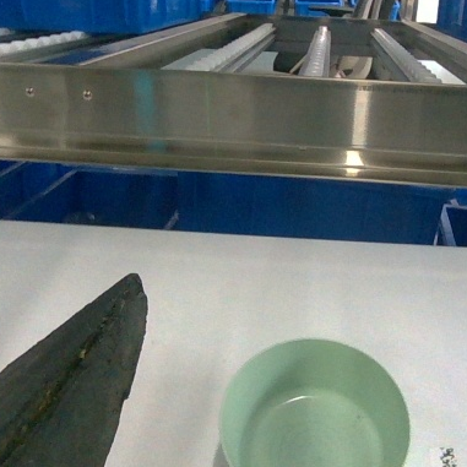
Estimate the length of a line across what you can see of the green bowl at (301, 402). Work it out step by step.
True span: about 12.3 cm
Opposite edges: (222, 402), (405, 402)
Apparent span = 405 - 222 = 183 px
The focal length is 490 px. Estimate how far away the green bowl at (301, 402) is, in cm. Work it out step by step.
Depth = focal length * true span / apparent span = 490 * 12.3 / 183 = 32.9 cm
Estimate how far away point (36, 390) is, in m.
0.07
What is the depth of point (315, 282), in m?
0.49
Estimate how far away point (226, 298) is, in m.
0.46
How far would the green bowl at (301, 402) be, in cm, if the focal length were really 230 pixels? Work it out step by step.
Depth = focal length * true span / apparent span = 230 * 12.3 / 183 = 15.5 cm
